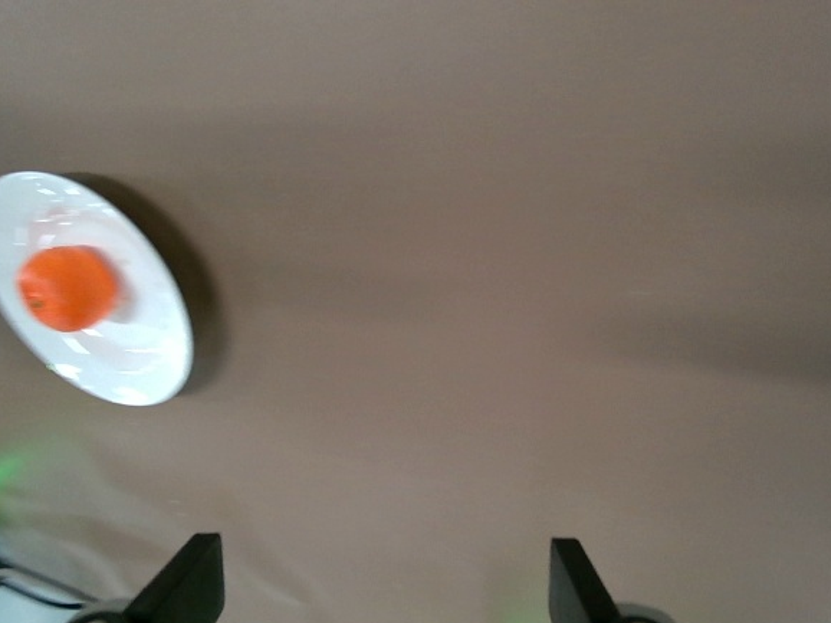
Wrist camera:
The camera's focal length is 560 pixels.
Prompt: Teleop here, how wide is the orange near (66, 288) so I can set the jaws (metres)? Leave out the unit.
Response: 0.074

Prompt: What's the length of the vector from the orange near (66, 288) to the plate near (137, 361) (metres)? Leave out the unit.
Response: 0.099

Prompt: If I'm looking through this camera, how far away is the plate near (137, 361) (metres)? Leave out the unit.
Response: 0.529

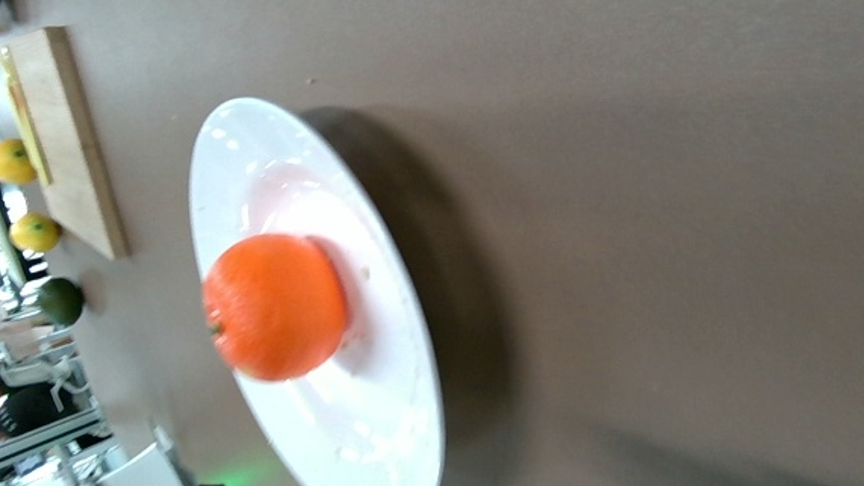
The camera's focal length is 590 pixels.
Prompt: What's the length of the vector from the orange near (276, 306) to the plate near (397, 445) (metres)? Leave out the unit.
Response: 0.082

Prompt: If I'm looking through this camera, how far away is the plate near (397, 445) (metres)? Leave out the unit.
Response: 0.262

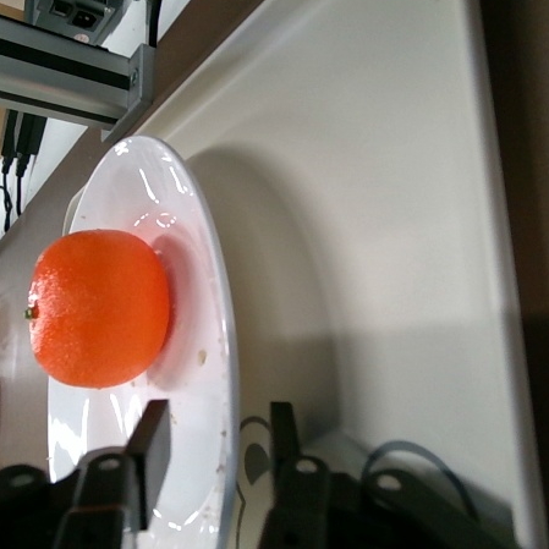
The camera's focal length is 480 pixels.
Prompt: What's the length of the vector from the orange near (99, 308) to the plate near (182, 231) (metres)? Leave out the unit.
Response: 0.049

Prompt: If I'm looking through this camera, how far away is the orange near (99, 308) (metres)? Leave out the unit.
Response: 0.195

